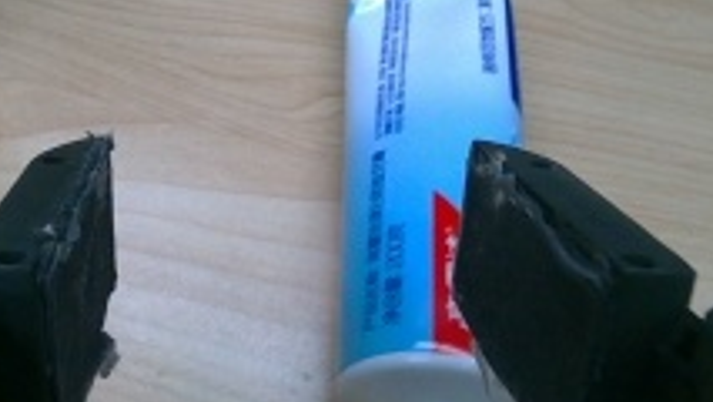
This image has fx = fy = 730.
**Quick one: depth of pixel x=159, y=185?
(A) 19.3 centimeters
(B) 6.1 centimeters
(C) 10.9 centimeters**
A

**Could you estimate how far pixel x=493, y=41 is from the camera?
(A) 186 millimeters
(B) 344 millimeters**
A

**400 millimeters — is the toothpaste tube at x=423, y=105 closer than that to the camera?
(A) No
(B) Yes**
B

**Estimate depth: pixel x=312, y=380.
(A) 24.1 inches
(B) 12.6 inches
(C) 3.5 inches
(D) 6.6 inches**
D

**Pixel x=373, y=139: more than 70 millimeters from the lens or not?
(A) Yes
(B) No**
A

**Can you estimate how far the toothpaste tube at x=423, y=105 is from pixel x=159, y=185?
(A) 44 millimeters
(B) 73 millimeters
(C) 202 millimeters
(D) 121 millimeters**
B

